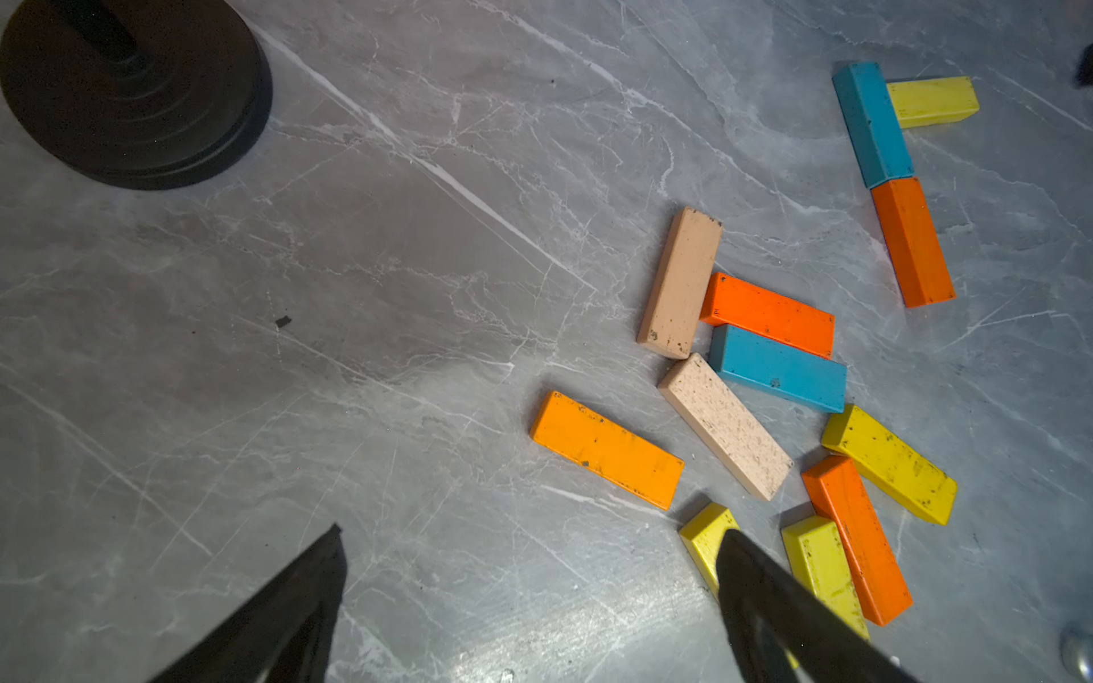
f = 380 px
1. the blue block seen at 749,359, width
I need it in centimeters. Format: JSON
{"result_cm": 3.1}
